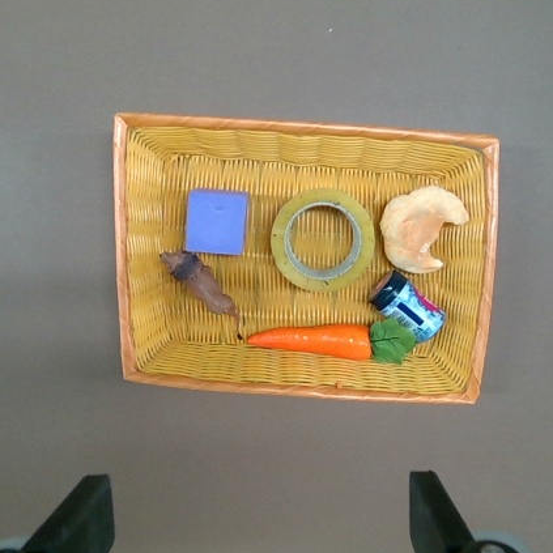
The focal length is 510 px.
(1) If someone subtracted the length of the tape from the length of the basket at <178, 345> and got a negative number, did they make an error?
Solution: yes
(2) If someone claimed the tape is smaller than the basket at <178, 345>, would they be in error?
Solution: no
